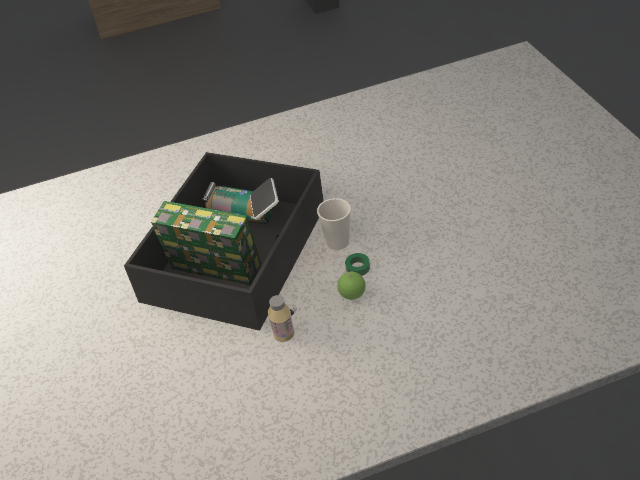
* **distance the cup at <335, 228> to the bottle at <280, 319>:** 28 cm
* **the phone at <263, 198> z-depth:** 176 cm
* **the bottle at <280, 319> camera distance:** 156 cm
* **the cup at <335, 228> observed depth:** 173 cm
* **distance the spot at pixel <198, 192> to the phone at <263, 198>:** 22 cm
